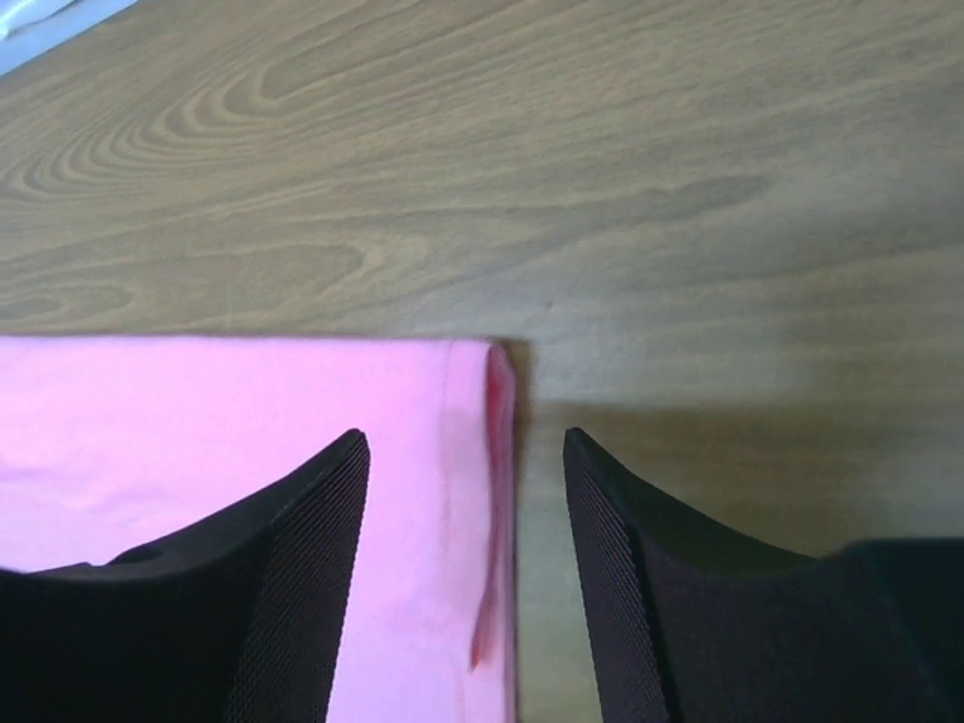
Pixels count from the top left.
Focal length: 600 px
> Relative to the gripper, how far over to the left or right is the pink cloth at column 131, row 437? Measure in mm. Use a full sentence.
The left/right gap between the gripper fingers and the pink cloth at column 131, row 437 measures 174 millimetres left.
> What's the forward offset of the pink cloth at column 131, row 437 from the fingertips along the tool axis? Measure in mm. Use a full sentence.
The pink cloth at column 131, row 437 lies ahead of the gripper tips, along the gripper axis, by 85 millimetres.
